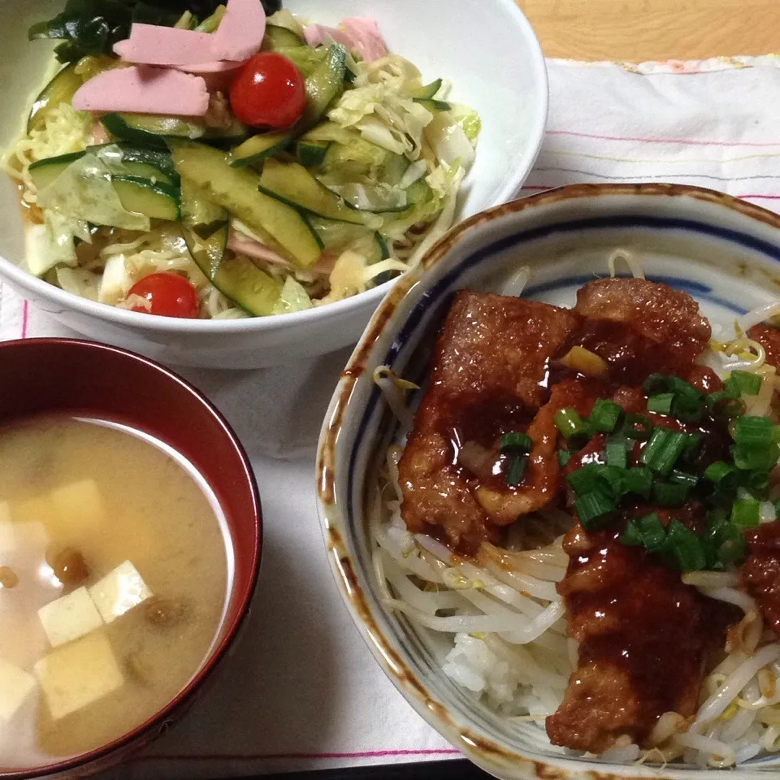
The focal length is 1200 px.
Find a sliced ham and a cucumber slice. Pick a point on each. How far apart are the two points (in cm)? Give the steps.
Sliced ham: at (143, 93), depth: about 38.3 cm
Cucumber slice: at (246, 199), depth: about 37.8 cm
Difference in the image plane: about 4.8 cm
Depth difference = 38.3 - 37.8 = 0.5 cm
Total distance = sqrt(difference in the image plane^2 + depth difference^2) = sqrt(4.8^2 + 0.5^2) = 4.8 cm
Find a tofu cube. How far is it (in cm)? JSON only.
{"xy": [78, 674], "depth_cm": 33.0}
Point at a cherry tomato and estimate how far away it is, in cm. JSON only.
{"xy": [268, 92], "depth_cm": 37.8}
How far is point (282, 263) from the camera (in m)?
0.38
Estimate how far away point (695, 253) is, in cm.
34.2
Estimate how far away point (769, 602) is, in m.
0.30
